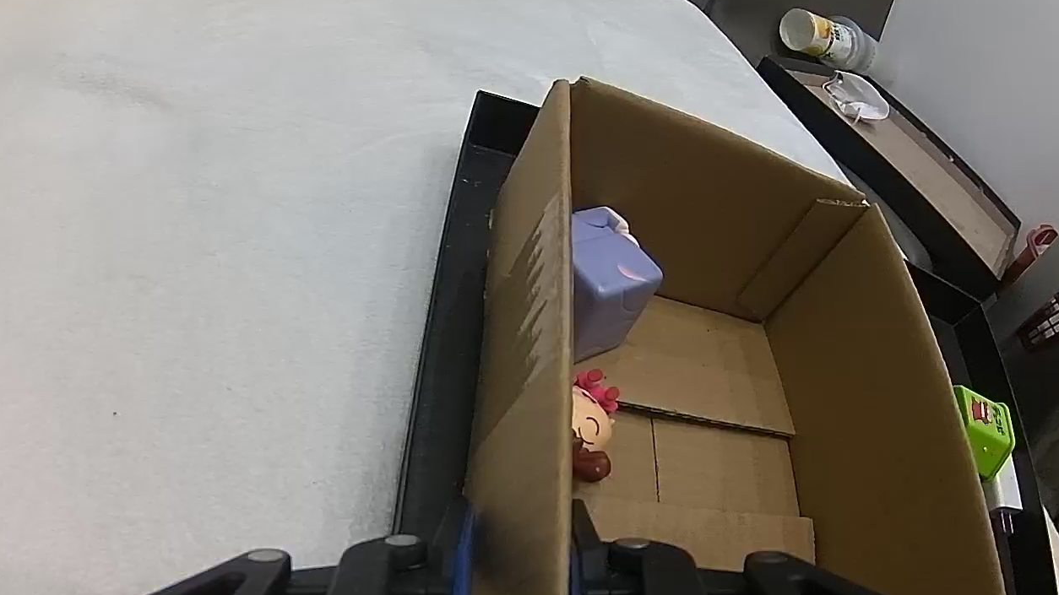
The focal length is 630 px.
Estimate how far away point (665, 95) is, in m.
0.419
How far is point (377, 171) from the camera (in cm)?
27.6
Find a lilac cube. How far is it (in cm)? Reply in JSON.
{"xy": [610, 283], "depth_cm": 20.9}
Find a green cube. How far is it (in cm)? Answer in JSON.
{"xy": [985, 426], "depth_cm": 27.4}
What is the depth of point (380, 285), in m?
0.241
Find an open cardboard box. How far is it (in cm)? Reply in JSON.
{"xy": [863, 326], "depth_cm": 22.8}
